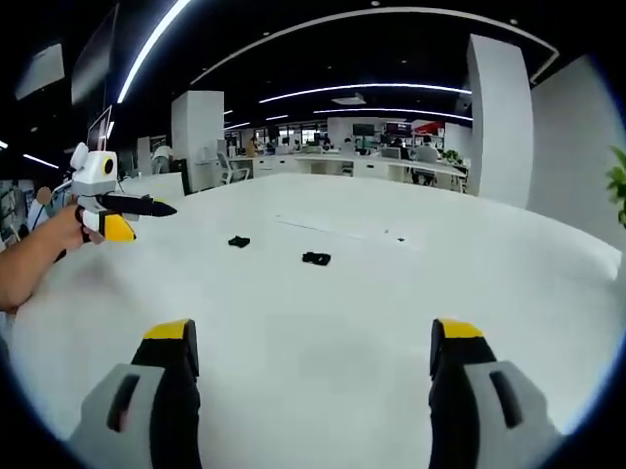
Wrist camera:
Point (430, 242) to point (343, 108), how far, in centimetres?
548 cm
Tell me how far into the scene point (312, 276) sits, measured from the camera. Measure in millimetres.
219 mm
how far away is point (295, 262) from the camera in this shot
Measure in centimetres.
25 cm
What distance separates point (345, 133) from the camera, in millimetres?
4805 mm
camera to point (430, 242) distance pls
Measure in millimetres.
282 mm
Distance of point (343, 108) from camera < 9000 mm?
yes
